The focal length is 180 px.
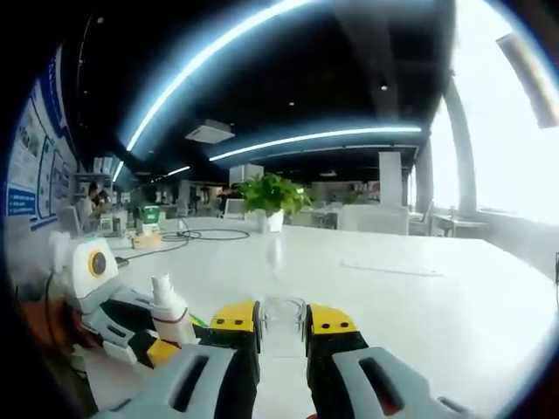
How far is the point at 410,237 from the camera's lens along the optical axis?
830 mm

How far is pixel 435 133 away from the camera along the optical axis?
260.1cm

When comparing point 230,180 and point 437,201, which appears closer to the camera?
point 437,201

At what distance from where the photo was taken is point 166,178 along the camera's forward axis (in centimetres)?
451.7

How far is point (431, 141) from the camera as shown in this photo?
2.891 m

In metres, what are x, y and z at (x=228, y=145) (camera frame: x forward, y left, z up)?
(4.226, 1.475, 1.747)

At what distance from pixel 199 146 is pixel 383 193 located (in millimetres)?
5062

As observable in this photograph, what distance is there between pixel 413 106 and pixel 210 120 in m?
3.847

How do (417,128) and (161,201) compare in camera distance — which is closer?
(417,128)

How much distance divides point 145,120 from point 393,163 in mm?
6199

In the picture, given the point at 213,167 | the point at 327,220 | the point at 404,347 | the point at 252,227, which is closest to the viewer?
the point at 404,347

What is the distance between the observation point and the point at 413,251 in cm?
56.3

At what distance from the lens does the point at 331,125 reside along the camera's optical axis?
11.115 ft

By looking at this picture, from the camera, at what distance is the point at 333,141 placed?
168.40 inches

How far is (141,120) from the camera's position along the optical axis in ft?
8.077

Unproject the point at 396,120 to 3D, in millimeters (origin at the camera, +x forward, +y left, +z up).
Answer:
(2874, -2150, 1877)

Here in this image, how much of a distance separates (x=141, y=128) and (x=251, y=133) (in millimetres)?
2528
